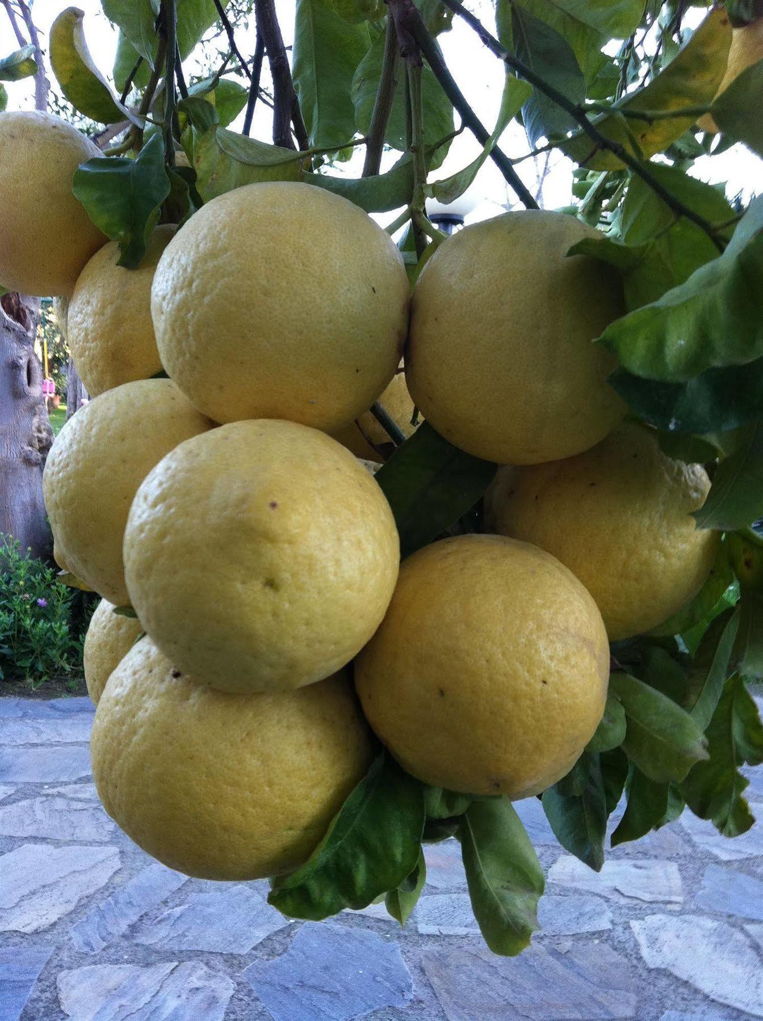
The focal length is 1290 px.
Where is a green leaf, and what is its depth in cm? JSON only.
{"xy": [360, 848], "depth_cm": 40.2}
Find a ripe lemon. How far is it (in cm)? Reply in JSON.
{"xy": [223, 767], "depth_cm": 39.5}
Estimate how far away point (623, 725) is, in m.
0.434
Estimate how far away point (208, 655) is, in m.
0.368
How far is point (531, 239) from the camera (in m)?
0.422
